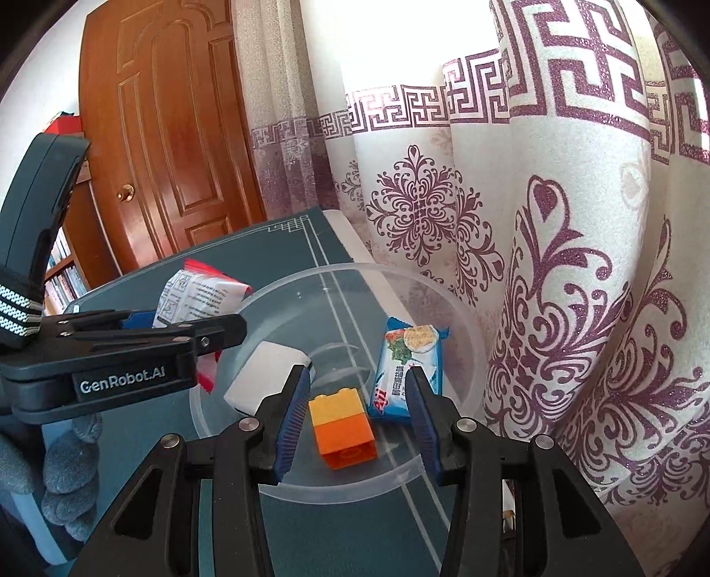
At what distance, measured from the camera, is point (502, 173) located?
0.437ft

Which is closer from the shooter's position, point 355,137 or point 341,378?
point 341,378

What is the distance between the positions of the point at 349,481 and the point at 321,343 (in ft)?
0.426

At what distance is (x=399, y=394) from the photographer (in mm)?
168

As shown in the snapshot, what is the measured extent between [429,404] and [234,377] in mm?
188

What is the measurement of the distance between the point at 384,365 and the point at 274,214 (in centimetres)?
52.6

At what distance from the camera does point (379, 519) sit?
0.121 m

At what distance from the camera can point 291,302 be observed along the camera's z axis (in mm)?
279

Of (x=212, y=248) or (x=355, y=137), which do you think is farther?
(x=212, y=248)

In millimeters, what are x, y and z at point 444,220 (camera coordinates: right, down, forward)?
(107, -97, 310)

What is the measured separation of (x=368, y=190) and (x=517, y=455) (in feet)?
0.953

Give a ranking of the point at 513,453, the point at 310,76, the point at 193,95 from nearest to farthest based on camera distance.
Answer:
the point at 513,453
the point at 310,76
the point at 193,95

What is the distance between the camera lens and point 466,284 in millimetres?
215

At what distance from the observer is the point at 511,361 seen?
0.353 feet

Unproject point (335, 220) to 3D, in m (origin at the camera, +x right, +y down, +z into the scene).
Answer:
(-0.040, -0.150, 0.500)

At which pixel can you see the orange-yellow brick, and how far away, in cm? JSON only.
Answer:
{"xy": [341, 426], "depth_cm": 14.4}

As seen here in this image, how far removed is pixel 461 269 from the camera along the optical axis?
21.6 cm

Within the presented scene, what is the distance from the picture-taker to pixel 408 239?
30.9 cm
